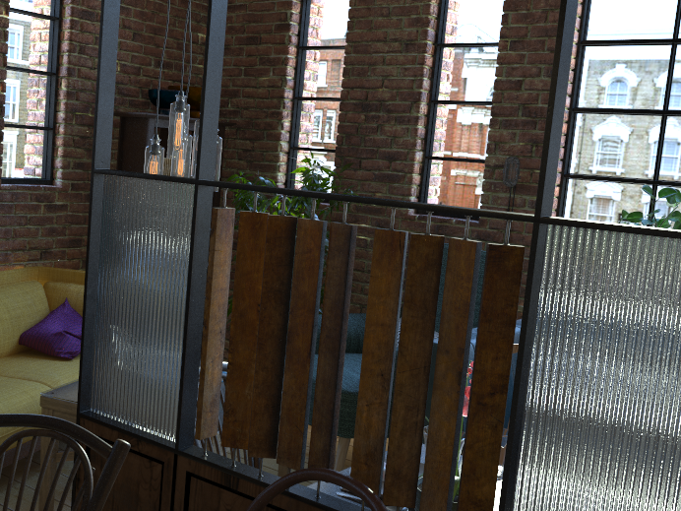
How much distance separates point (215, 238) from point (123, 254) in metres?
0.32

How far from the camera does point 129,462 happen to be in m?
1.98

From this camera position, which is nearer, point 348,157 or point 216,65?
point 216,65

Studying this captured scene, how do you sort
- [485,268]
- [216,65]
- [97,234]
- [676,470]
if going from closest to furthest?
[676,470] → [485,268] → [216,65] → [97,234]

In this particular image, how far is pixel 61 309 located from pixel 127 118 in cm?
123

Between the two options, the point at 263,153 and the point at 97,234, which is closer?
the point at 97,234

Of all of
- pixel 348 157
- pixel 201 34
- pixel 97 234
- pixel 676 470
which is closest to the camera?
pixel 676 470

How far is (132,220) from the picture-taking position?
197 cm

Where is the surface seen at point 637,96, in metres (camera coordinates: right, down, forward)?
(1.46, -0.79, 4.58)

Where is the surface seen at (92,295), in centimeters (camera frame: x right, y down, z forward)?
(-60, 10, 203)

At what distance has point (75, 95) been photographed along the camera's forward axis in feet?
15.8

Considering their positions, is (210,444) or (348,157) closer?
(210,444)

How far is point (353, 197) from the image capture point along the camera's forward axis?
5.31 ft

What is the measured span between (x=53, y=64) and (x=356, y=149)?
1.81m

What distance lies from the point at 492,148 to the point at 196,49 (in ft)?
6.94

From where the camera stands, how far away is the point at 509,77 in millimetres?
4619

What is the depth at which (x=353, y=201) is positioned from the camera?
1.62 metres

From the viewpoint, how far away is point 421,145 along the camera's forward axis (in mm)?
4977

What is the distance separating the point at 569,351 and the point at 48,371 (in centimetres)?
307

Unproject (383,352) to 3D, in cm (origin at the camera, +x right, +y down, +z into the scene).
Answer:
(8, 18, 162)

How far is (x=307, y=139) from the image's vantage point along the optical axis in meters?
5.44

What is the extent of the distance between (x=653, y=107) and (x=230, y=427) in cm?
343

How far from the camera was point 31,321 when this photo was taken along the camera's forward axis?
4373mm
